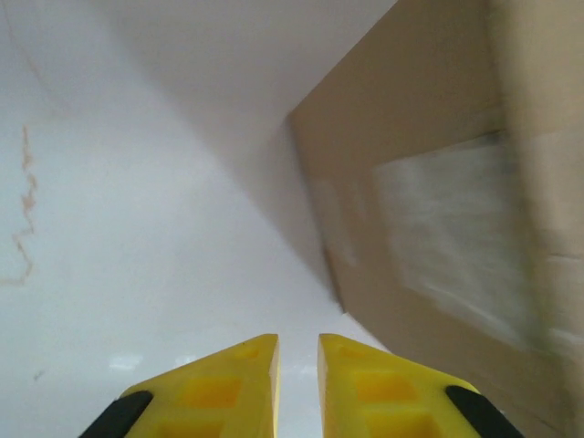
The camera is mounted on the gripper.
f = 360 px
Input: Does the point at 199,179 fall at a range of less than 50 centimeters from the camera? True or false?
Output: true
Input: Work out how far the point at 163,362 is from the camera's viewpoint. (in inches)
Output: I'd say 8.3 inches.
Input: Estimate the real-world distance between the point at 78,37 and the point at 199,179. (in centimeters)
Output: 10.0 centimeters or so.
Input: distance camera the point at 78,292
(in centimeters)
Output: That's 20.0 centimeters.
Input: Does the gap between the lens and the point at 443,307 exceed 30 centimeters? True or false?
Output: false
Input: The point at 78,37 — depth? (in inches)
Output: 7.7 inches, roughly.
